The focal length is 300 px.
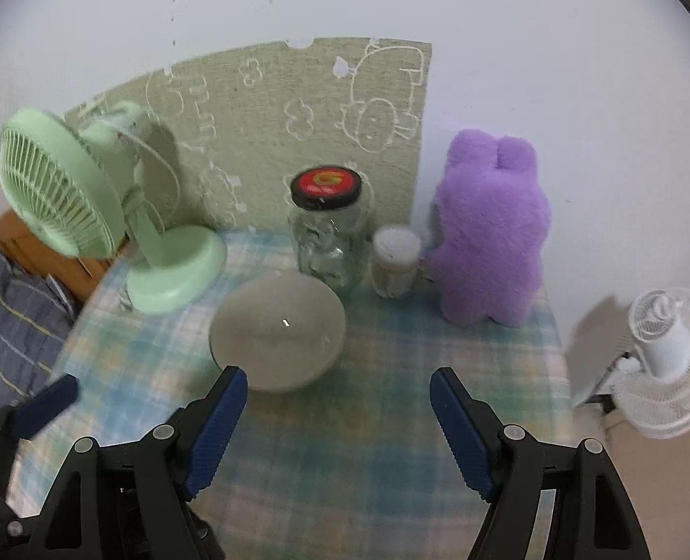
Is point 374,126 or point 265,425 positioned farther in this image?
point 374,126

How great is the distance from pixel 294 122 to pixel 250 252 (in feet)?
0.645

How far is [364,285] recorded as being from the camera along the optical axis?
37.8 cm

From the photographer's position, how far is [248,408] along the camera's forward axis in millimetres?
273

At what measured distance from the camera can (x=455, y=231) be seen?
0.991 ft

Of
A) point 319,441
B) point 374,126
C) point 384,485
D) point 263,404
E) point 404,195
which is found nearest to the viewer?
point 384,485

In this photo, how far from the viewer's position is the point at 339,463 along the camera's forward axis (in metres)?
0.236

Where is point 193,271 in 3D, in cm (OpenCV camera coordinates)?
(-20.7, -1.3, 37.5)

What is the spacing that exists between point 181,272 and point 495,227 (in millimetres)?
394

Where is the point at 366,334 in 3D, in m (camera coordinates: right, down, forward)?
(0.024, 0.061, 0.330)

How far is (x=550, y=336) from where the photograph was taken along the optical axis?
31.6 centimetres

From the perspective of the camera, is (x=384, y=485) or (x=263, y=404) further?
(x=263, y=404)

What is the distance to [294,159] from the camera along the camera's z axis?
36.4 cm

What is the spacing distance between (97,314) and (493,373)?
55.6cm

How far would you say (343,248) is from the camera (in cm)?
30.6

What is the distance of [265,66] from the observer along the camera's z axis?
272mm

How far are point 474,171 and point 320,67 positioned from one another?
20.3cm

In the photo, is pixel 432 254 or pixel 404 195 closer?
pixel 432 254

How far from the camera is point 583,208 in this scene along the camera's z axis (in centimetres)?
32.5

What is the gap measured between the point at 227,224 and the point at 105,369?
29.7cm

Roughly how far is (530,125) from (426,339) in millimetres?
285

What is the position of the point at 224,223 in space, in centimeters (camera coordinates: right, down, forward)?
(-19.8, -9.5, 46.2)

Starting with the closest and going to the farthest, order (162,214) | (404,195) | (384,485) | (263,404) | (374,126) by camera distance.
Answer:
(384,485) < (263,404) < (374,126) < (404,195) < (162,214)
